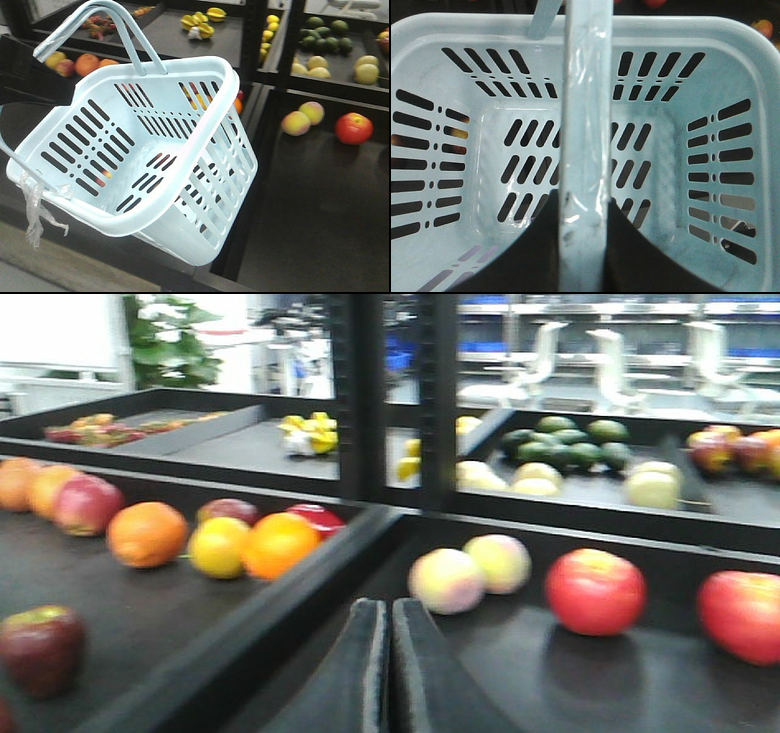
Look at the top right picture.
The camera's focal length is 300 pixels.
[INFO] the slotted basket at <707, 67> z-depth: 22 centimeters
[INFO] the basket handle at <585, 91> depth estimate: 9 centimeters
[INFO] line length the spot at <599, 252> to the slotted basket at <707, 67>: 18 centimeters
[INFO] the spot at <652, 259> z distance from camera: 7 centimeters
